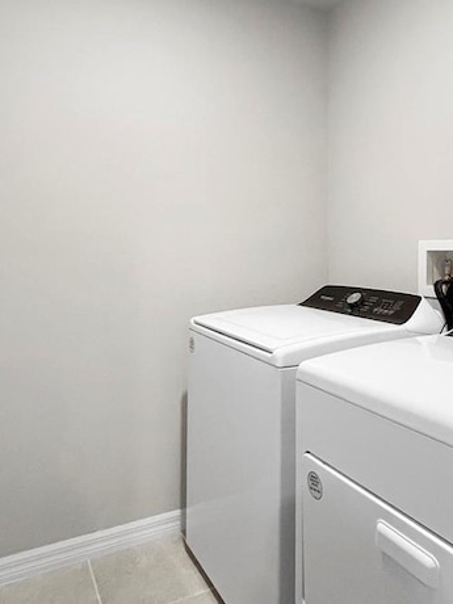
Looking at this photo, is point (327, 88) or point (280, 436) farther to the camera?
point (327, 88)

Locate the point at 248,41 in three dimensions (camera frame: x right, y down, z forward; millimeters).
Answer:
(97, -1126, 1867)

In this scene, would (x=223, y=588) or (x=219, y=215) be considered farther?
(x=219, y=215)

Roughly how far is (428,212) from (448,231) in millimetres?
110

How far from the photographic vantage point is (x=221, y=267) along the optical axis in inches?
75.0

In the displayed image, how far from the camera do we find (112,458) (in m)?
1.79

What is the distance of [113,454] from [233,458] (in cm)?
61

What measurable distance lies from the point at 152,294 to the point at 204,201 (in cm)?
43

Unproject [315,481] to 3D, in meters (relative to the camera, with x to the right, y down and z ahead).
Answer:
(0.19, 0.36, 0.99)

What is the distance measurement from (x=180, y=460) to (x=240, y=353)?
803mm

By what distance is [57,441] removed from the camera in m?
1.69

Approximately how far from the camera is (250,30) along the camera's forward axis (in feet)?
6.12

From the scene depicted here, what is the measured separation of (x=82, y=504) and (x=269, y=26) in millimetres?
2064

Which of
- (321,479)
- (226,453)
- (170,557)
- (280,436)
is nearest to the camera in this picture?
(321,479)

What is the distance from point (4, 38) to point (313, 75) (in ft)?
4.23

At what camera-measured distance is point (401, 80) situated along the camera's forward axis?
5.44ft

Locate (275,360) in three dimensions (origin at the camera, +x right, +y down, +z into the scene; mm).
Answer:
(121, 136, 1147)

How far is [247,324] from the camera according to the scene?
1448 millimetres

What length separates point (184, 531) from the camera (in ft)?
6.33

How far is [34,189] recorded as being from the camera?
156cm

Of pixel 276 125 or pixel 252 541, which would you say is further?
pixel 276 125

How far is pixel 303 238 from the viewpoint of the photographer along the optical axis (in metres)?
2.08

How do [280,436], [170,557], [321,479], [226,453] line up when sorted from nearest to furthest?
[321,479] → [280,436] → [226,453] → [170,557]
